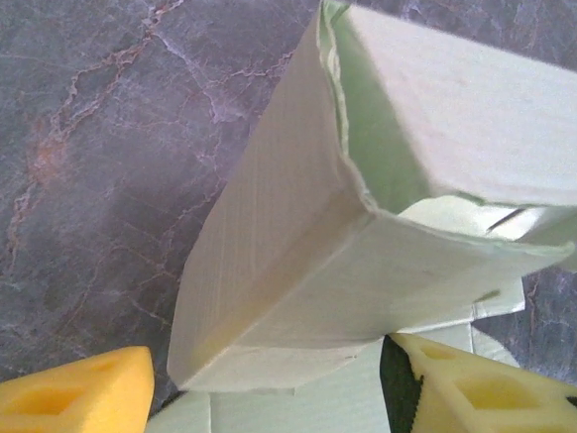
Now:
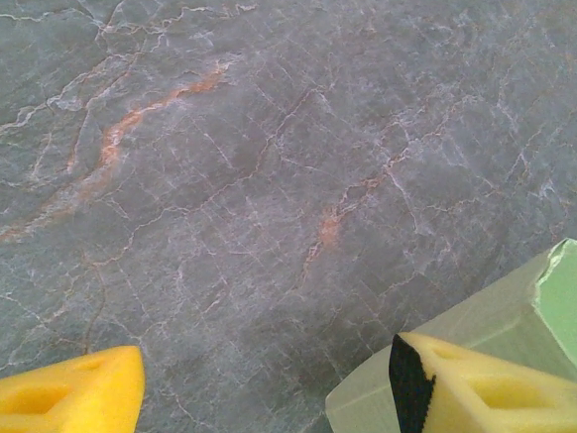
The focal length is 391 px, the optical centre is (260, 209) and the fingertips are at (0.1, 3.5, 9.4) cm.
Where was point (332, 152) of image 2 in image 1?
[31, 14]
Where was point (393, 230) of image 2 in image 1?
[174, 127]
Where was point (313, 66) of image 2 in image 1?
out of view
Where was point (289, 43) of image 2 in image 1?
out of view
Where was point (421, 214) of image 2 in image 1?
[222, 89]
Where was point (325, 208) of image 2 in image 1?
[35, 122]
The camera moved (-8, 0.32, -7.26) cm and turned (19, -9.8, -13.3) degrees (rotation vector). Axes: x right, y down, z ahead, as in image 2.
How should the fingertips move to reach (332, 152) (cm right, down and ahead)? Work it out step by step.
In image 1: (31, 14)
Lens distortion: small
With the camera's turn undone = (31, 14) rotated by (-19, 9.8, 13.3) degrees = (160, 133)
Parallax in x = 160 − 332 = -172 px
Pixels from centre = 160 − 260 = -100 px
Depth = (focal length × move right − pixels from centre × move ahead) / parallax = (391 × (-8) − (-100) × (-7.26)) / (-172) = (-3128 − 726) / (-172) = -3854 / (-172) = 22.4 cm
Right of the camera = (x − centre x) × depth / focal length = (332 − 260) × 22.4 / 391 = 4.1 cm
Down from the camera = (y − centre y) × depth / focal length = (152 − 209) × 22.4 / 391 = -3.3 cm
From the fingertips = (right, down, depth) − fingertips = (4.1, -3.3, 22.4) − (0.1, 3.5, 9.4) = (4.0, -6.8, 13.0) cm
Is that point where the fingertips would close? no
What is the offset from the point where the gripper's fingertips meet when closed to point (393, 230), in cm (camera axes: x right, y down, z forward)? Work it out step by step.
In image 1: (174, 127)
Lens distortion: small
With the camera's turn undone = (174, 127) rotated by (-19, 9.8, 13.3) degrees = (249, 248)
Parallax in x = 249 − 393 = -144 px
Pixels from centre = 249 − 260 = -11 px
Depth = (focal length × move right − pixels from centre × move ahead) / parallax = (391 × (-8) − (-11) × (-7.26)) / (-144) = (-3128 − 79.86) / (-144) = -3207.86 / (-144) = 22.3 cm
Right of the camera = (x − centre x) × depth / focal length = (393 − 260) × 22.3 / 391 = 7.6 cm
Down from the camera = (y − centre y) × depth / focal length = (230 − 209) × 22.3 / 391 = 1.2 cm
From the fingertips = (right, down, depth) − fingertips = (7.6, 1.2, 22.3) − (0.1, 3.5, 9.4) = (7.5, -2.3, 12.9) cm
Is that point where the fingertips would close? no
